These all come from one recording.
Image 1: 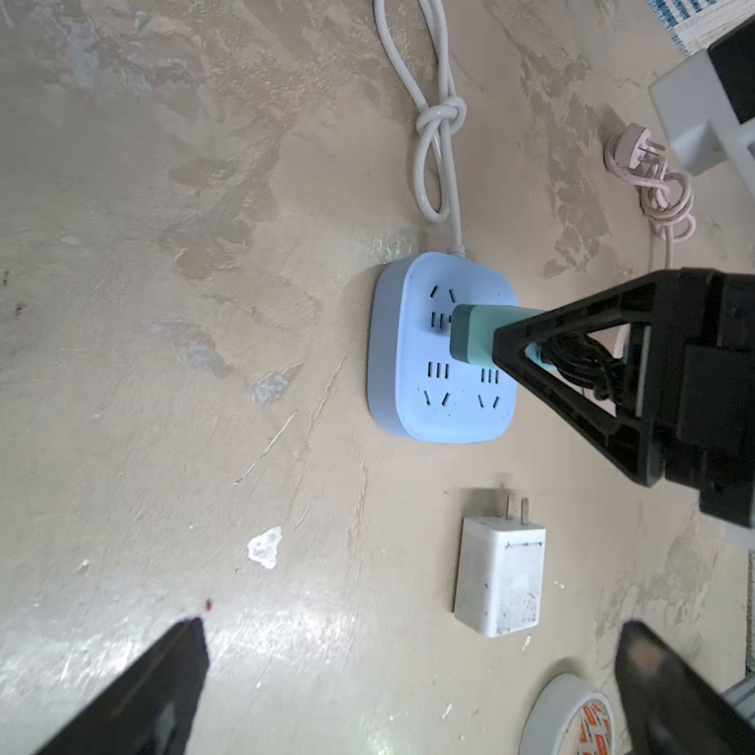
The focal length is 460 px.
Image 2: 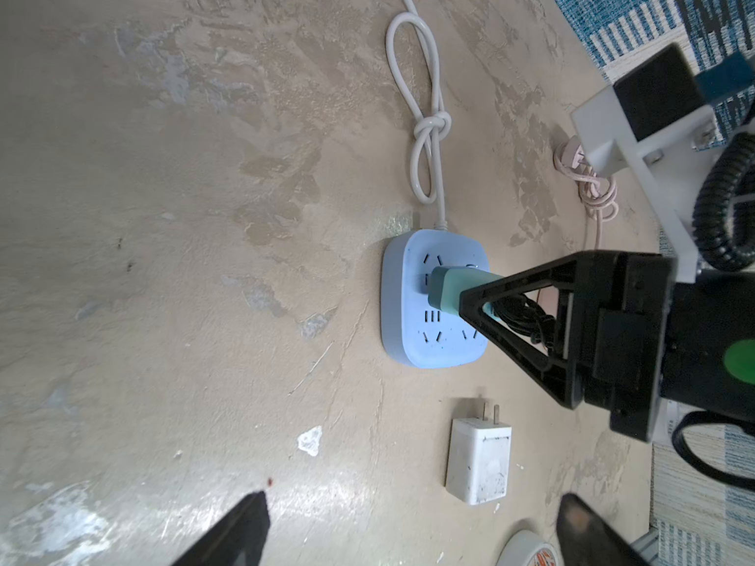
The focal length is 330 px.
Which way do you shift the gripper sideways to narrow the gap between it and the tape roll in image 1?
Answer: right
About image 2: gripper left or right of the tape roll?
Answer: left
